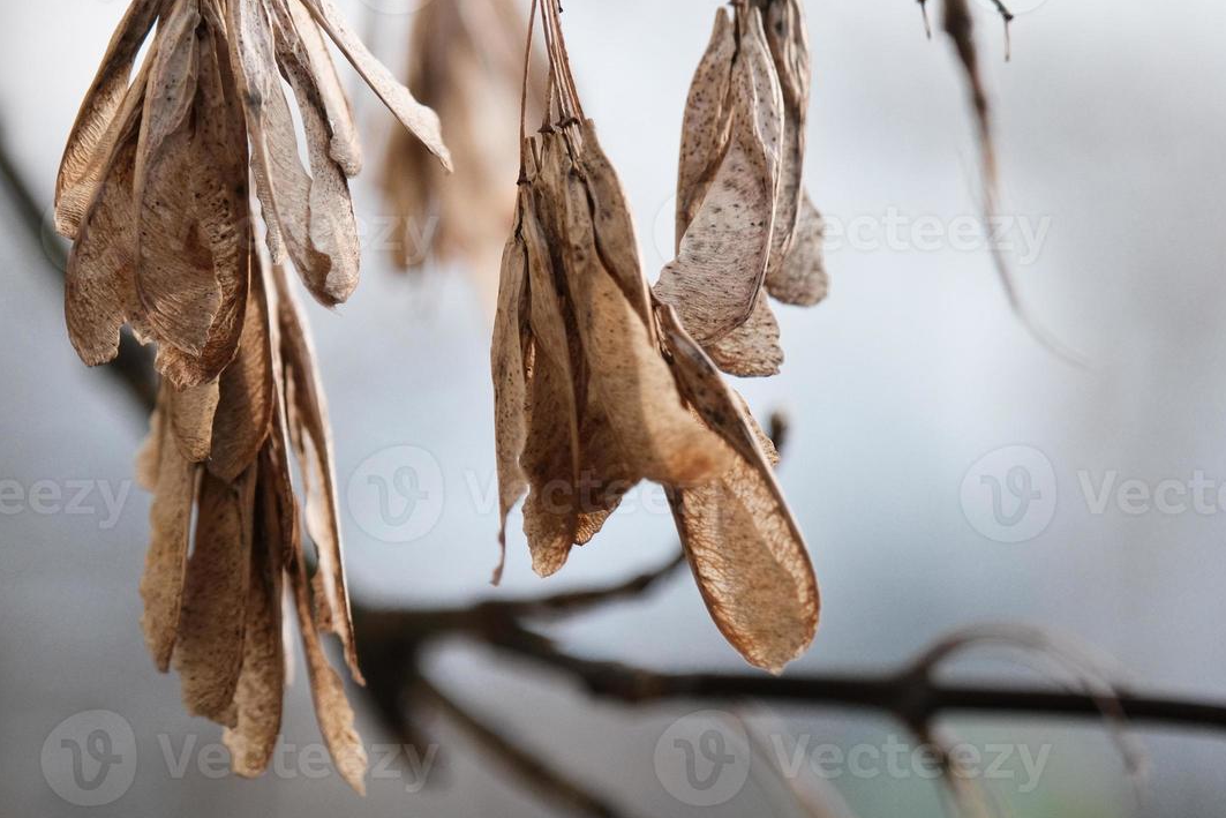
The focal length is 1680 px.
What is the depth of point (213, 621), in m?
0.150
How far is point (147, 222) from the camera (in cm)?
12.9
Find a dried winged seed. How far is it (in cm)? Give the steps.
Position in the image: (316, 467)
Edge pixels: (279, 271), (360, 681)
Apparent size = √((360 - 279)² + (681 - 271)²) = 418 px
Real size ≈ 3.8 cm
Depth = focal length × real size / apparent size = 1680 × 3.8 / 418 = 15.3 cm
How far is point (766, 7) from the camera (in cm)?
15.1
